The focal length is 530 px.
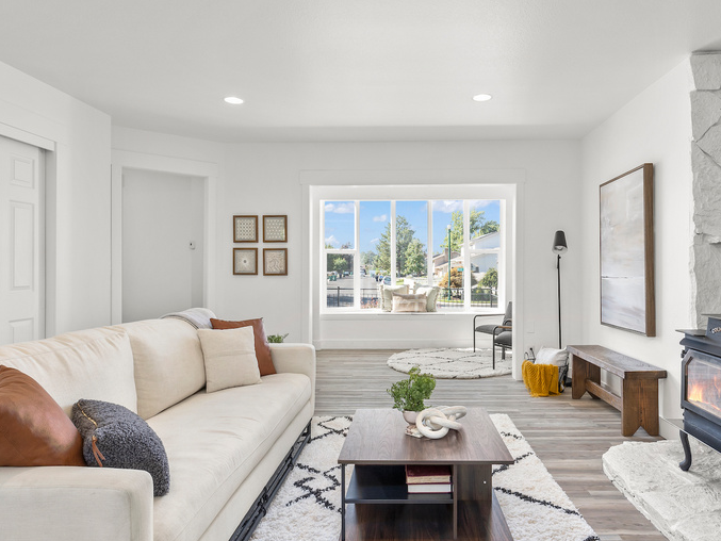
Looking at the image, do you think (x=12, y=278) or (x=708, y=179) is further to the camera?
(x=12, y=278)

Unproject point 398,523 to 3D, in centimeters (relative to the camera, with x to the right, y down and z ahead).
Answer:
(17, 109, 227)

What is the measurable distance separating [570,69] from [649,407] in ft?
7.83

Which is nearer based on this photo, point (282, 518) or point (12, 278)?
point (282, 518)

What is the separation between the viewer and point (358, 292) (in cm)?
839

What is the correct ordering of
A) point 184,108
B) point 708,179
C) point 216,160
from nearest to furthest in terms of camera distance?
point 708,179, point 184,108, point 216,160

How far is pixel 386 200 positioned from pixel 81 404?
6.66 m

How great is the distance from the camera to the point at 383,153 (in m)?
5.54

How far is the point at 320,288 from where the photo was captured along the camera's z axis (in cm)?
819

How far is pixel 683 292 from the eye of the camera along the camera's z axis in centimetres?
326

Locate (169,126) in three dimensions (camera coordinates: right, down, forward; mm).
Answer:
(-1754, -1346, 5098)

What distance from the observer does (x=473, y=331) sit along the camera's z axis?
7364 millimetres

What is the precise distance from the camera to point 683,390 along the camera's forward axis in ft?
8.87

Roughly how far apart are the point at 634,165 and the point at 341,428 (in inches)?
120

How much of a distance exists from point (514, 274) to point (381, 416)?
10.3 ft

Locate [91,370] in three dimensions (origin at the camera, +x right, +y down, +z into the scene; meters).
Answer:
(-1.10, 0.41, 2.29)

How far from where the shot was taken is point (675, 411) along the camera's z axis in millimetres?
3405

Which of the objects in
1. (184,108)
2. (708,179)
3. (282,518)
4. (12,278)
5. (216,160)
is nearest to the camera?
(282,518)

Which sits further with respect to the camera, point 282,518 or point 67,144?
point 67,144

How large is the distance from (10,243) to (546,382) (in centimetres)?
435

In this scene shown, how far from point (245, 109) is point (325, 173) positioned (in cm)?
131

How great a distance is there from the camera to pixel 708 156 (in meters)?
3.08

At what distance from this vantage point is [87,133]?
4.59 m
